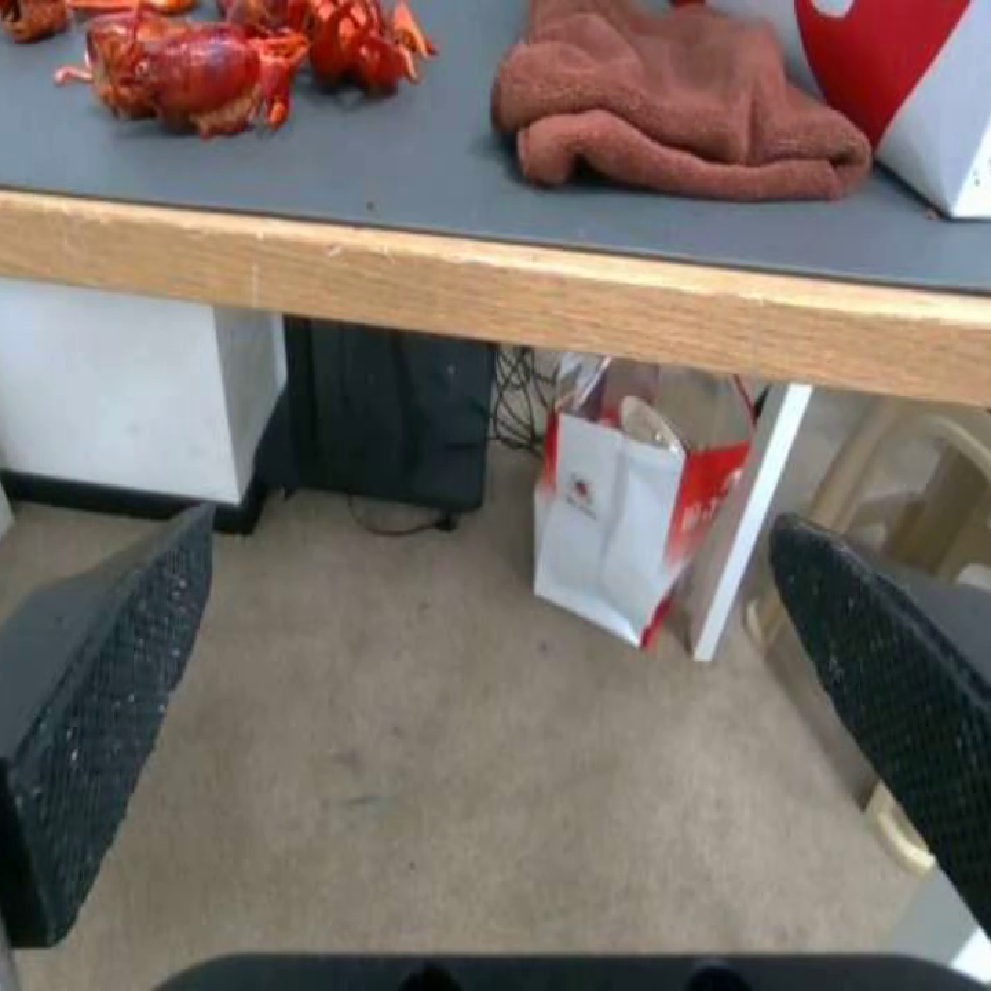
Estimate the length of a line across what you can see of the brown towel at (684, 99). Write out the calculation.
Real size ≈ 13.3 cm
Endpoints: (495, 84), (838, 112)
Size in pixels = √((838 - 495)² + (112 - 84)²) = 344 px
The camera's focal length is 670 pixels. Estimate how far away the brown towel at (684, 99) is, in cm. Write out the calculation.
Distance = focal length × real size / size in pixels = 670 × 13.3 / 344 = 25.9 cm
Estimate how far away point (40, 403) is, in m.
1.192
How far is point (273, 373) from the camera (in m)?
1.346
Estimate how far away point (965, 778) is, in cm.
7.9
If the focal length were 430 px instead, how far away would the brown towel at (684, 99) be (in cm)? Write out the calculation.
Distance = focal length × real size / size in pixels = 430 × 13.3 / 344 = 16.6 cm
